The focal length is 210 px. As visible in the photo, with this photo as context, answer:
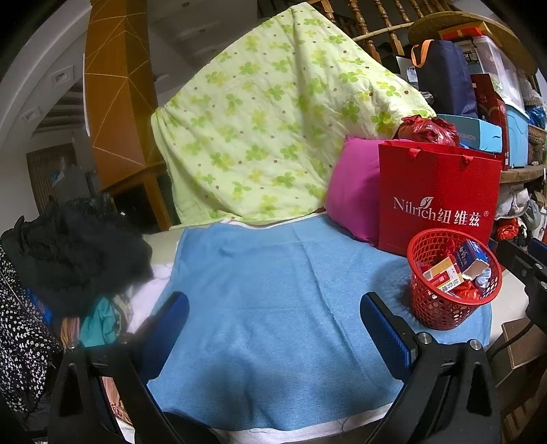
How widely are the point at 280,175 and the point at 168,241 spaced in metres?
0.695

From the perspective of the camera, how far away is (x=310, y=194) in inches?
43.36

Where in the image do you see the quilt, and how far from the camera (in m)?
(266, 137), 1.101 m

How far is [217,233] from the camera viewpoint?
0.873 meters

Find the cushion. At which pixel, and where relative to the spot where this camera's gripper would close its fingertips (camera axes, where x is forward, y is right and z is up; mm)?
(352, 191), offset (537, 284, 180)

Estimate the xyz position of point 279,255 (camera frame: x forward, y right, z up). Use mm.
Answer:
(722, 30, -74)

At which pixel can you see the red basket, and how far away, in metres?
(440,307), 0.267 metres

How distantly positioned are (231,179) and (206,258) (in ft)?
1.660

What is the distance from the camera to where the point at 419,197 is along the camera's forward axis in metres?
0.409

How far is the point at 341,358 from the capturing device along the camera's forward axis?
1.079 ft

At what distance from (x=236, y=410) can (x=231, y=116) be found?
1278 mm

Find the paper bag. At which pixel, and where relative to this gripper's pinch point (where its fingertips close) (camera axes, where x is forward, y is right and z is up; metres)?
(437, 191), offset (0.228, 0.387, 0.133)

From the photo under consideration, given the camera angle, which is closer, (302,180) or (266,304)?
(266,304)

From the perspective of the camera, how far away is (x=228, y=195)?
106.6cm

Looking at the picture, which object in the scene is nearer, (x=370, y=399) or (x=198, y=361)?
(x=370, y=399)

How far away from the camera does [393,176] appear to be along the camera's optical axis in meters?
0.454

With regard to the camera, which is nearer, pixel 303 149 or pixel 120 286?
pixel 120 286

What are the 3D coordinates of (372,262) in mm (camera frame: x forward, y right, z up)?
(566, 303, -84)

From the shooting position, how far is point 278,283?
586 mm

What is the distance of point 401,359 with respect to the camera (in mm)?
59

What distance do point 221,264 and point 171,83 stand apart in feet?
13.228
